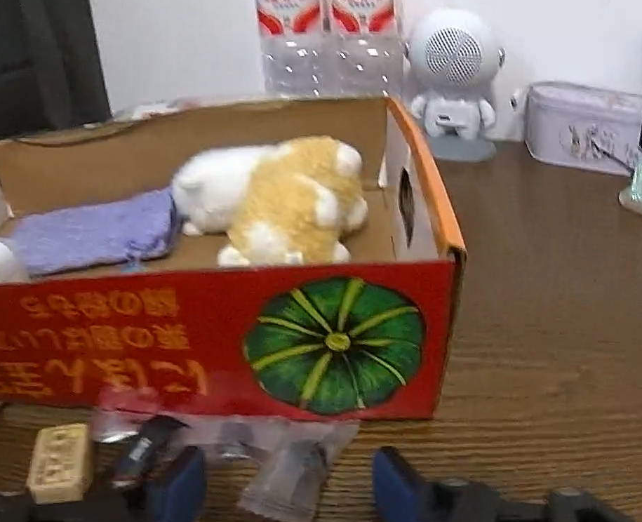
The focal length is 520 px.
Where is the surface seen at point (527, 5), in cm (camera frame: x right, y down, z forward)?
(20.0, -25.2, 43.3)

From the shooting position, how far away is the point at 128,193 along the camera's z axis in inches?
15.07

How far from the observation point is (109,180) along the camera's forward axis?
1.244 feet

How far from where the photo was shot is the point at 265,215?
25.3 centimetres

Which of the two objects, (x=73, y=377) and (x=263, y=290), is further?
(x=73, y=377)

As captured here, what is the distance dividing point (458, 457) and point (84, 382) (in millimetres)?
145

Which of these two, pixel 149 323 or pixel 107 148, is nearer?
pixel 149 323

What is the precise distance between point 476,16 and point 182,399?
1.296 ft

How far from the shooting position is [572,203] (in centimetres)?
36.1

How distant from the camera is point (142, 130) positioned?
1.193ft

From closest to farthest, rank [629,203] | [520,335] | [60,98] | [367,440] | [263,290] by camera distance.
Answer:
[263,290]
[367,440]
[520,335]
[629,203]
[60,98]

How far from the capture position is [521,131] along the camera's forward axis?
493 millimetres

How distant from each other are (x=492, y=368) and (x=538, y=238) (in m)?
0.13

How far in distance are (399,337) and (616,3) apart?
18.41 inches

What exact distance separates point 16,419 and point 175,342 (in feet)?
0.32

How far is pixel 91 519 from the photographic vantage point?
72 millimetres

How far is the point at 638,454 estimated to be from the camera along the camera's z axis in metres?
0.17

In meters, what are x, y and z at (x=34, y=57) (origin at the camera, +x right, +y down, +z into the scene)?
(-0.242, -0.186, 0.381)

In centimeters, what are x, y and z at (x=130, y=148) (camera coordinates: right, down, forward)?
(-14.1, -8.8, 36.9)

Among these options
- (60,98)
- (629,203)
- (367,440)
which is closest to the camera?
(367,440)

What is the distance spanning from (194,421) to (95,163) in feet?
0.87

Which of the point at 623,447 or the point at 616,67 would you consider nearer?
the point at 623,447

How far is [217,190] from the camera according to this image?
306mm
